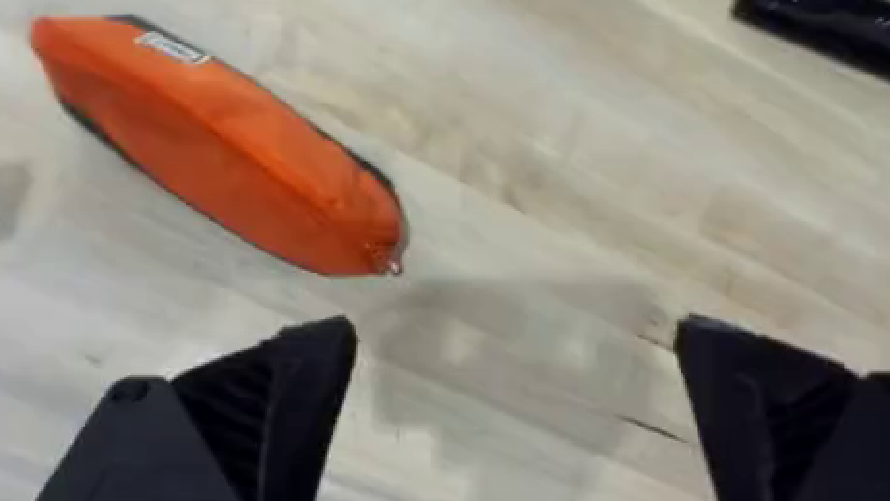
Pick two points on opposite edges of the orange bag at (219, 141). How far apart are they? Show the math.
True size ≈ 8.4 cm
Edge pixels: (180, 198), (258, 85)
Apparent size = sqrt((258 - 180)^2 + (198 - 85)^2) = 137 px
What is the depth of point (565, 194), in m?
0.52
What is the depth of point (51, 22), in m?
0.39
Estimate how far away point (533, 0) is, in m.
0.51
